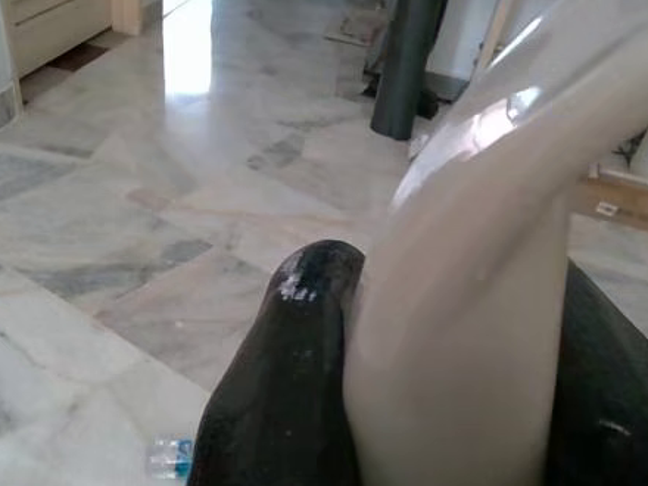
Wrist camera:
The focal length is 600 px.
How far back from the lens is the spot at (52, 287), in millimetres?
1055 mm.
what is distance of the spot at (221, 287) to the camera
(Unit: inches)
44.2 in.
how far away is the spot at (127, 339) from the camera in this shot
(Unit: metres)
0.989 m.
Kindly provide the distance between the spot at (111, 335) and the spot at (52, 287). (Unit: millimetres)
159 mm.
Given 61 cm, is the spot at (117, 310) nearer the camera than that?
No.
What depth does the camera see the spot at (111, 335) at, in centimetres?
99.1 cm.
